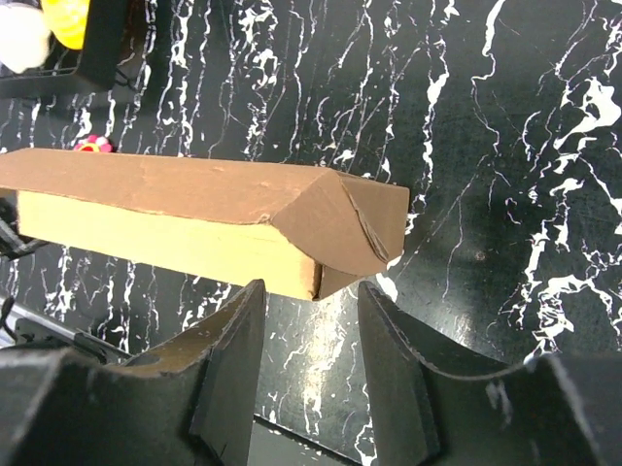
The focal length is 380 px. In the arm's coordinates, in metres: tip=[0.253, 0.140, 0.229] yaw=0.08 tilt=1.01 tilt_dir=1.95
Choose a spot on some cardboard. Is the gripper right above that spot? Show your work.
Cardboard: pixel (309, 230)
Going straight down, the gripper lands at: (415, 274)
Offset right in the image ≈ -0.001 m
Offset up in the image ≈ 0.023 m
Image right, in the arm's axes = (cos(yaw), sin(yaw)) = (cos(0.08), sin(0.08)) = (0.997, 0.080)
Image up, in the arm's axes = (-sin(yaw), cos(yaw)) = (-0.080, 0.997)
Move = offset right × image right + offset up × image up = -0.001 × (0.997, 0.080) + 0.023 × (-0.080, 0.997) = (-0.003, 0.023) m
Goal = tip + move = (0.253, 0.140) + (-0.003, 0.023) = (0.250, 0.163) m
Length of the move = √((-0.003)² + 0.023²) = 0.023 m
Lined up (within 0.02 m)? 0.023 ≥ 0.02, so no
